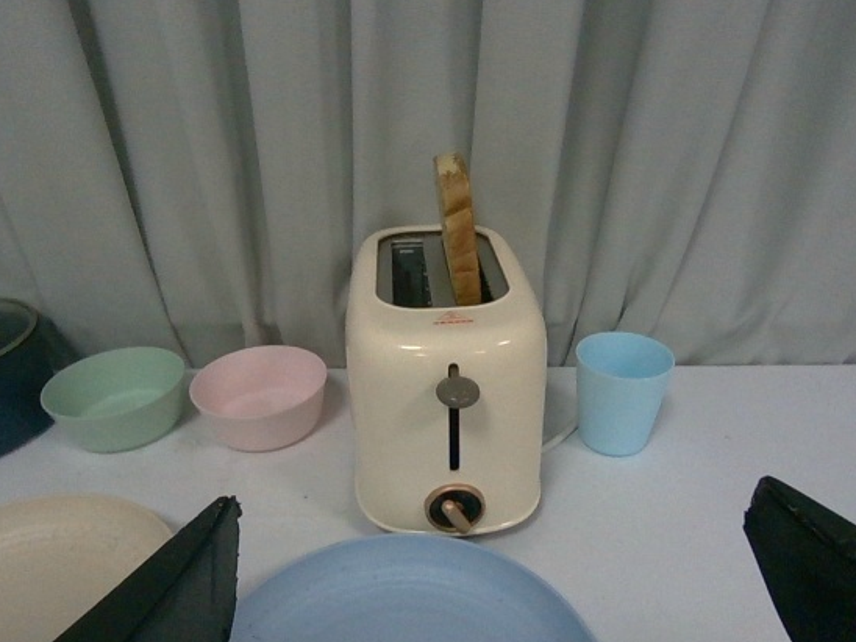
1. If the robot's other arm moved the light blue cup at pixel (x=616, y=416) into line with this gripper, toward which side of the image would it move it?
left
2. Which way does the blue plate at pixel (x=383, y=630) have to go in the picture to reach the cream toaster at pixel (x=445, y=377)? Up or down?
up
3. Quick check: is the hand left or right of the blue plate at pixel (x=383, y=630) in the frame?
right
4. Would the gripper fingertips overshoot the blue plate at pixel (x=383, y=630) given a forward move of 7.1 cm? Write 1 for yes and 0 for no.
0
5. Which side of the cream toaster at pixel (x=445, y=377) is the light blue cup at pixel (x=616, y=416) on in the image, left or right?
right
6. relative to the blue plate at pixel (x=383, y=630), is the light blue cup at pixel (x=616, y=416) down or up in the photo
up
